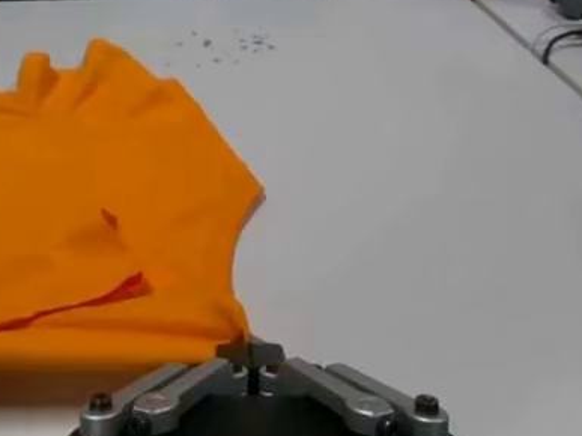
Prompt: Need to know the nearer one: the spot at pixel [62, 357] or the spot at pixel [509, 154].
Response: spot at pixel [62, 357]

Prompt: Find the depth of the spot at pixel [483, 430]. Use millimetres.
Response: 237

Prompt: depth of the spot at pixel [573, 281]
Use millimetres.
Response: 314

Prompt: Verify: the spot at pixel [555, 209] has smaller depth from the camera than the spot at pixel [557, 304].
Response: No.

Prompt: Any idea how far the spot at pixel [483, 430] is from the spot at pixel [62, 357]? Use millimetres.
Response: 200

Prompt: how far away is the spot at pixel [181, 172] from the camera in this shot
Use millimetres.
Response: 360

Prompt: Between the spot at pixel [181, 172] and the spot at pixel [557, 304], how far is it? Use millimetres.
Response: 253

